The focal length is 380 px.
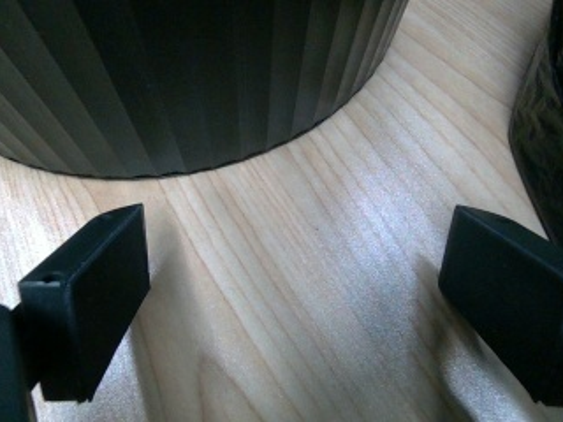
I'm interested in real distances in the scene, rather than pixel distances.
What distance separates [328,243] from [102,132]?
67mm

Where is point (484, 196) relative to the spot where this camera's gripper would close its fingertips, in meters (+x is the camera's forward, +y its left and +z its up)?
(0.006, -0.059, 0.011)

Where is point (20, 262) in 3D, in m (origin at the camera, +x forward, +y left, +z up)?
(0.103, 0.074, -0.015)

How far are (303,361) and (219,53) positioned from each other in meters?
0.074

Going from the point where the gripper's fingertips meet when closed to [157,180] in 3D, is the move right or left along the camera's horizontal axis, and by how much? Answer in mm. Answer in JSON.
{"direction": "left", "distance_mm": 40}

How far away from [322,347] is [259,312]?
18mm

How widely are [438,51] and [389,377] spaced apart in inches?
4.69

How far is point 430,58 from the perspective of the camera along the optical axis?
146 mm

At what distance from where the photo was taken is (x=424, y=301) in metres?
0.103

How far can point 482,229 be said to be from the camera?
8.0 centimetres

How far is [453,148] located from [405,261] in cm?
4.4

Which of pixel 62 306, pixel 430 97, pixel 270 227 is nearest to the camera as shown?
pixel 62 306

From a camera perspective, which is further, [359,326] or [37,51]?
[359,326]

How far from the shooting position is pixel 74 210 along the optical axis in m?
0.111

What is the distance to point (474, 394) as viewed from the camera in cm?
9.3

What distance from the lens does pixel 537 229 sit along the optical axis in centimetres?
11.4

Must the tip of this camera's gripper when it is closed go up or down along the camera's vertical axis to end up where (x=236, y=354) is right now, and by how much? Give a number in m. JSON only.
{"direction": "down", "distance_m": 0.029}

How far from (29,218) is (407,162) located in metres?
0.117

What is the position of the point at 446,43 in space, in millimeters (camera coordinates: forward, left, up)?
(151, -63, 65)

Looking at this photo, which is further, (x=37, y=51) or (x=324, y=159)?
(x=324, y=159)

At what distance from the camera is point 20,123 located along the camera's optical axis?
92 millimetres

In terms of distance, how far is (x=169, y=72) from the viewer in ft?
0.268

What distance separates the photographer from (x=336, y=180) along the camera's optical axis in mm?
119

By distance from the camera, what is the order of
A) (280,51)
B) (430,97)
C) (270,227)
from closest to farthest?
(280,51) < (270,227) < (430,97)

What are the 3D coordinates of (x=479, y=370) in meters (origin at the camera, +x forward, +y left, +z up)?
(0.095, -0.048, -0.039)

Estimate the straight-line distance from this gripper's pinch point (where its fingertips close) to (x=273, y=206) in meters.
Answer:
0.009

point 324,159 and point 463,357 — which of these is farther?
point 324,159
